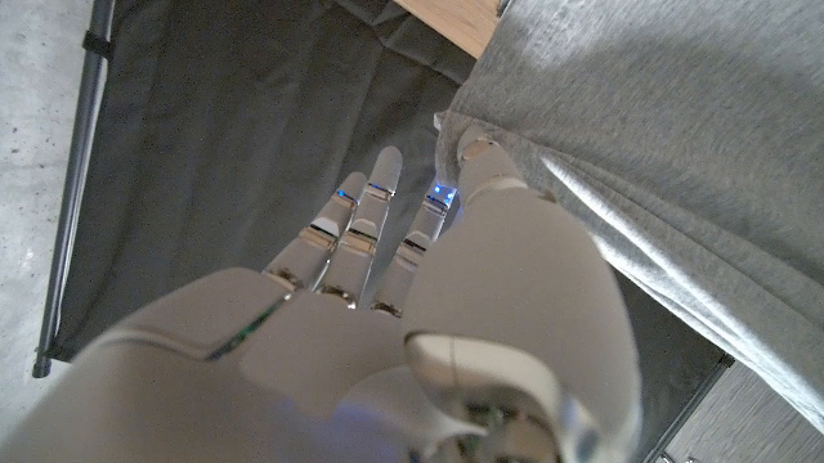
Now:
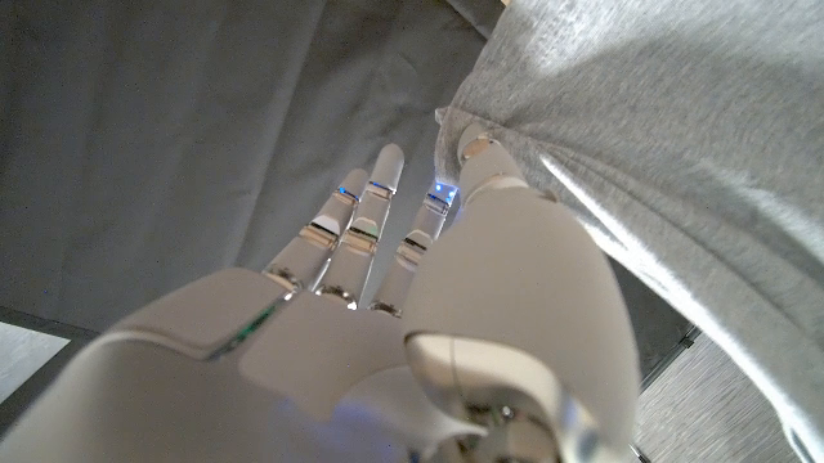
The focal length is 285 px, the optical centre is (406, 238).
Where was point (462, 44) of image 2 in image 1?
hidden
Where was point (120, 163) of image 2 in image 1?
[207, 233]
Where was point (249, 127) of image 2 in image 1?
[306, 195]
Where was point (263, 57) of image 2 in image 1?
[318, 141]
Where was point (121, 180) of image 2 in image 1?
[207, 246]
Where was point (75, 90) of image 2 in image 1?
[180, 181]
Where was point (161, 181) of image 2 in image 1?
[237, 244]
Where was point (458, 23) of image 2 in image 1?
hidden
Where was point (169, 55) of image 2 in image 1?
[249, 149]
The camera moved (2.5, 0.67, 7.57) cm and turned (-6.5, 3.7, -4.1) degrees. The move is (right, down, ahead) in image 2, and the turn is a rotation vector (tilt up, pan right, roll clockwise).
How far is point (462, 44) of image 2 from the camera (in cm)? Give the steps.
Same point in image 1: hidden, so can't triangulate
Depth ≈ 43.3 cm
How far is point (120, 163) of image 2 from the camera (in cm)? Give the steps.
Same point in image 1: (207, 233)
Lens distortion: small
Corrected for the turn = (207, 233) rotated by (6.5, -3.7, 4.1) degrees = (178, 184)
Shift in x = 178 − 120 = 58 px
Pixels from centre = 178 − 406 = -228 px
Depth = (focal length × move right − pixels from centre × move ahead) ÷ shift = (285 × 2.5 − (-228) × 7.57) ÷ 58 = (712.5 − (-1725.96)) ÷ 58 = 2438.46 ÷ 58 = 42.0 cm
